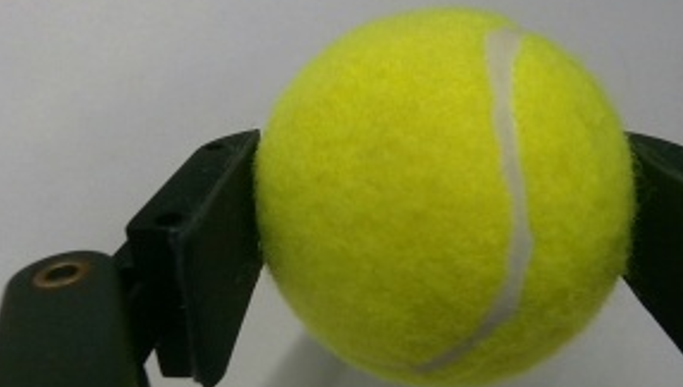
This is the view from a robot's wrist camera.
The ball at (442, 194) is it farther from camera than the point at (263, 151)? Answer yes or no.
No

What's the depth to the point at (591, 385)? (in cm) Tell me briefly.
The camera is 14.2 cm from the point at (591, 385).

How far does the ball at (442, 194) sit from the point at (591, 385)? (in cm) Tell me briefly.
They're about 11.1 cm apart.

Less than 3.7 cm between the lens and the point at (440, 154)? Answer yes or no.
No

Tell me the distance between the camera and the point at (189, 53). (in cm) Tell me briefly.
About 20.6 cm from the camera.

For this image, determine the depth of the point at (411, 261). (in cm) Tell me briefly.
I'd say 7.0 cm.

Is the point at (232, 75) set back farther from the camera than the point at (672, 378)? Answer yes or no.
Yes

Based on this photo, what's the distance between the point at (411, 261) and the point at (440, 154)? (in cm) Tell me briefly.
Looks like 1.5 cm.

